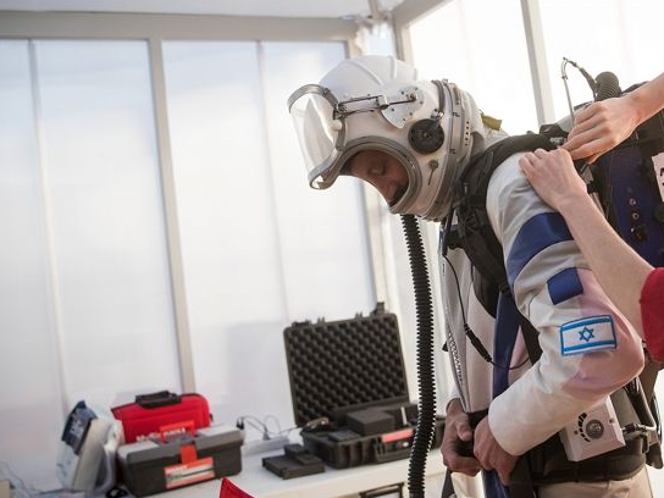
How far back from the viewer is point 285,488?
9.08 feet

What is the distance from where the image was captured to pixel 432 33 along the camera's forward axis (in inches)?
147

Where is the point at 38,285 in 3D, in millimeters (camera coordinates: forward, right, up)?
(3721, -1338, -156)

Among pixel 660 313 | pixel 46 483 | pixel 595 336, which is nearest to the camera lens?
pixel 660 313

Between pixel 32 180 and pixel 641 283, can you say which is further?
pixel 32 180

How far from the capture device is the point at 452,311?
1622 millimetres

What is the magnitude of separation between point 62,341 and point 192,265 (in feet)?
2.22

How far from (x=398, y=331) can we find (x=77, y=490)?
4.78 feet

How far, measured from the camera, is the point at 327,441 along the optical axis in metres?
3.01

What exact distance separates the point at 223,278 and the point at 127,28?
1.35m

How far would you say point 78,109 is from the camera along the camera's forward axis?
3.82 metres

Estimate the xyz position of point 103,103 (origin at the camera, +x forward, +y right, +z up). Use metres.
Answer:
(3.87, -1.12, 0.73)

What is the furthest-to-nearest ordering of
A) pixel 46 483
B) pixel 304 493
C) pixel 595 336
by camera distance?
pixel 46 483
pixel 304 493
pixel 595 336

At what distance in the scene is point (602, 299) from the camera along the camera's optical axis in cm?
122

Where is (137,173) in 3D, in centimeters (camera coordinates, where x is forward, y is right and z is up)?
(391, -96, 38)

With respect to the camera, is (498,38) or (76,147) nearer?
(498,38)

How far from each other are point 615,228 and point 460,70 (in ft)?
7.19

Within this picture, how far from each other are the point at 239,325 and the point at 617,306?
3.06 meters

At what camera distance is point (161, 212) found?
3943 mm

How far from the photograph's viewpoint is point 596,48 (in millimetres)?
2579

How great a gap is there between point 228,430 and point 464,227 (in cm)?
199

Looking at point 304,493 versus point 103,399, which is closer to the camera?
point 304,493

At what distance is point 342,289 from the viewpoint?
420 cm
